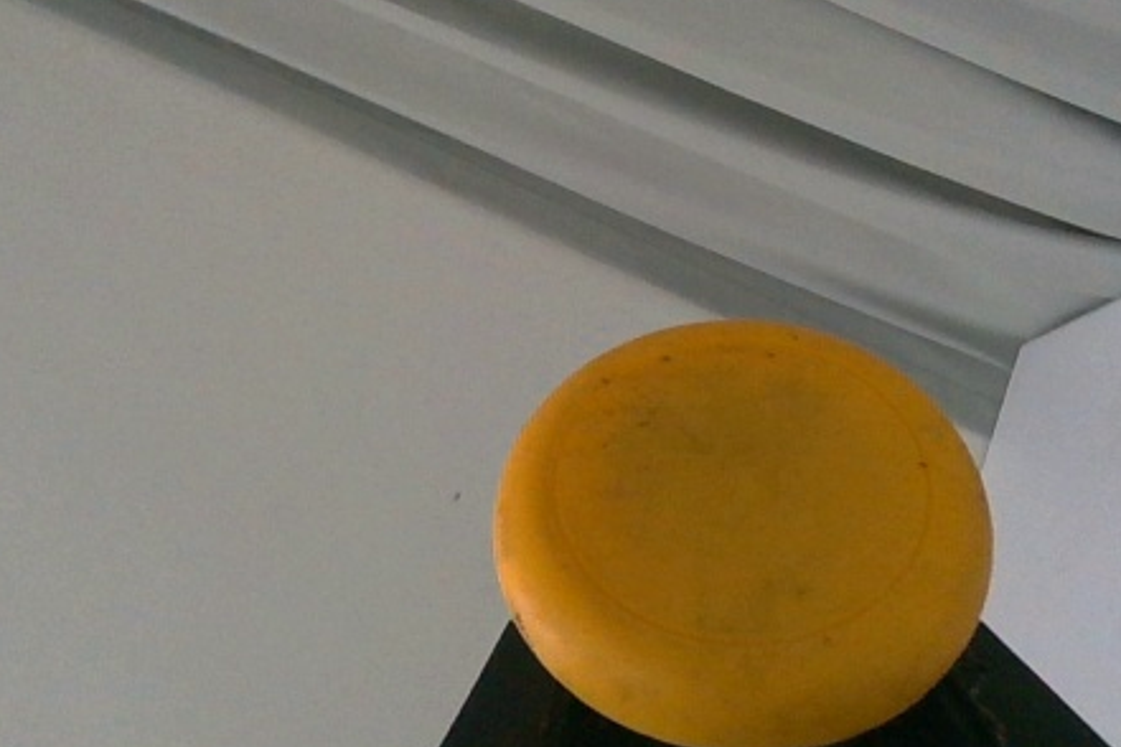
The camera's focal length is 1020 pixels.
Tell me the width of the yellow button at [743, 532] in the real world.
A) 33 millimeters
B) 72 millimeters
A) 33 millimeters
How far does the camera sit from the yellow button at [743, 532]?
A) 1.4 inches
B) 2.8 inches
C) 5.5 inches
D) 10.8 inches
B) 2.8 inches
